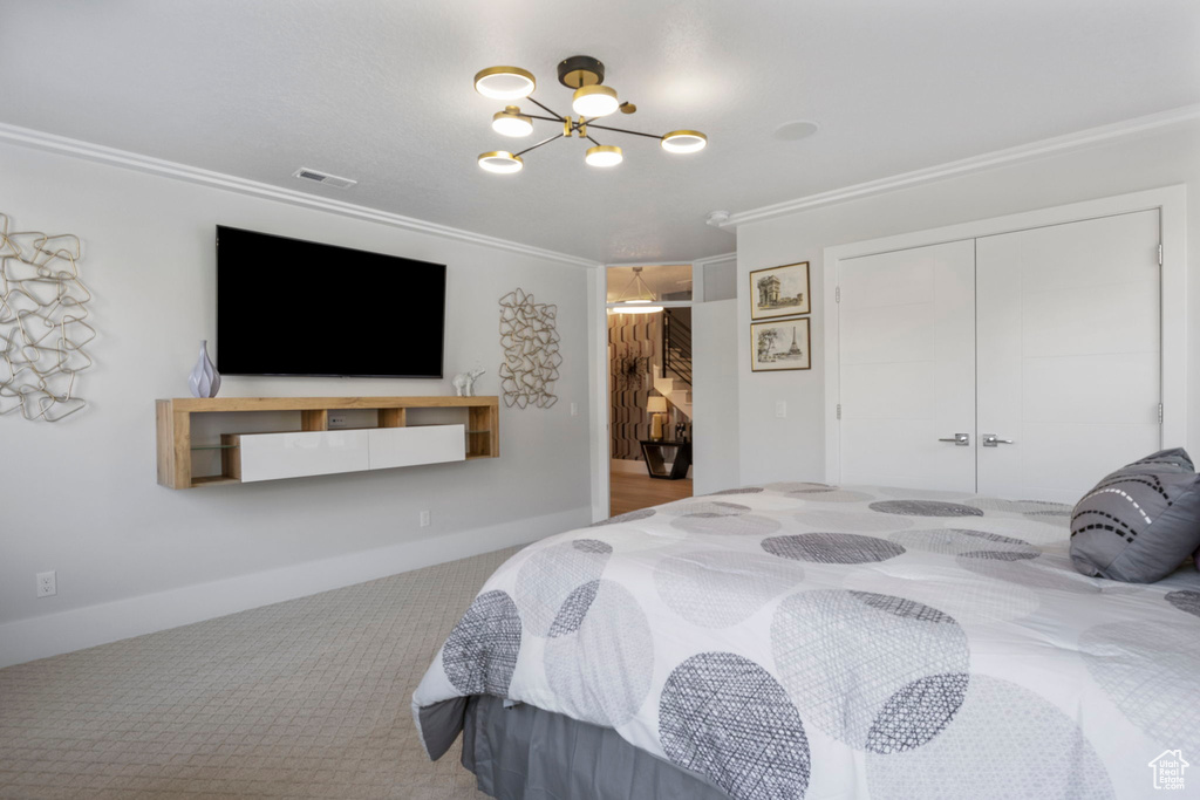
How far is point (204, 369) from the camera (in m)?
3.227
